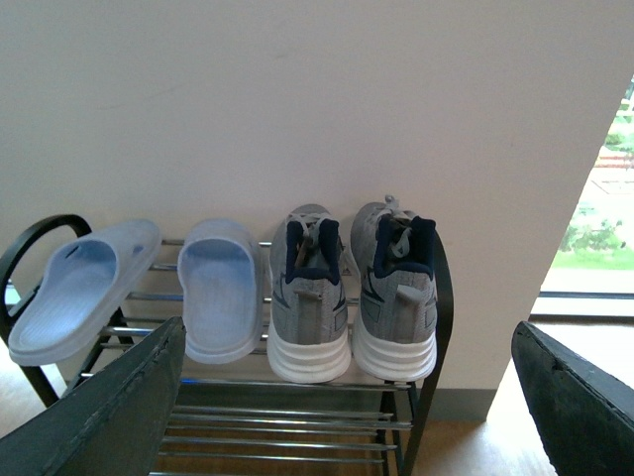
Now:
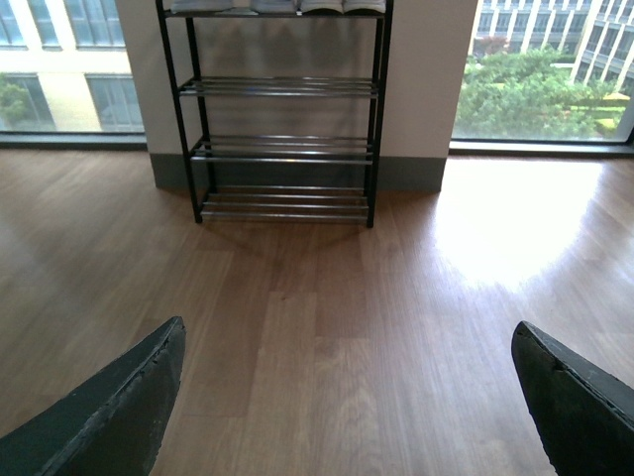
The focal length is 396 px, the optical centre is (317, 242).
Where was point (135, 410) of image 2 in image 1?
on the gripper
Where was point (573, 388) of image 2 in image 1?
on the gripper
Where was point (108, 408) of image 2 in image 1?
on the gripper
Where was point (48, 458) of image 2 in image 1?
on the gripper
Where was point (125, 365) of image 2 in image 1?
on the gripper
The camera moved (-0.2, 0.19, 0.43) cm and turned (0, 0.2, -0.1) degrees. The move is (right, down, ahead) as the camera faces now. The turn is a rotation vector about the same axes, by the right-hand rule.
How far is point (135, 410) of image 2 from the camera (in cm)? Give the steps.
Same point in image 1: it moves with the camera, so can't triangulate
Depth by eye ≈ 7.5 cm
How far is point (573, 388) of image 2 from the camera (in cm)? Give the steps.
Same point in image 1: it moves with the camera, so can't triangulate
Depth by eye ≈ 7.7 cm
